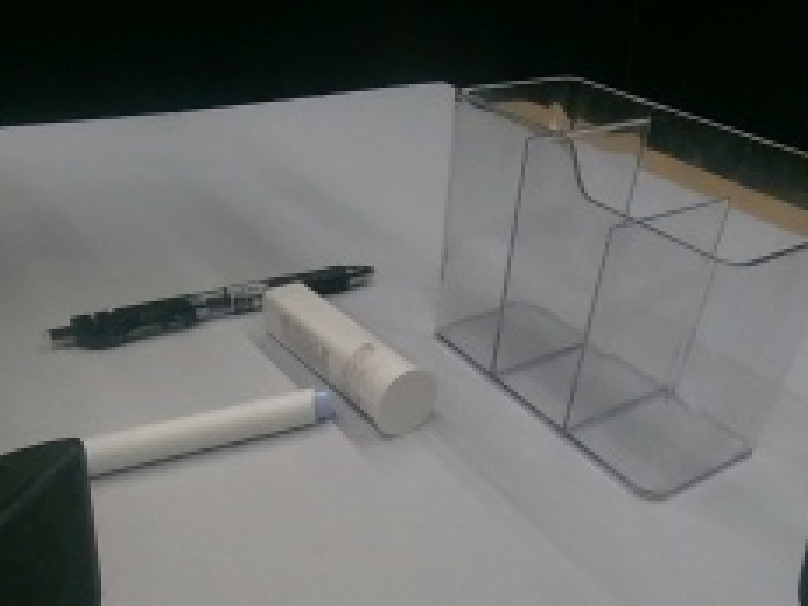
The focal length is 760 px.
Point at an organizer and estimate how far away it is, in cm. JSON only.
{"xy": [648, 232], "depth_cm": 21.6}
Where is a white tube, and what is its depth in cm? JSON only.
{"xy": [390, 390], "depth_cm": 26.0}
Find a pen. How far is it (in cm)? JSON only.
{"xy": [103, 331], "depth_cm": 30.8}
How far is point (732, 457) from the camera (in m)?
0.27
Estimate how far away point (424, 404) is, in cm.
27.4
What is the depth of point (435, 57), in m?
1.26
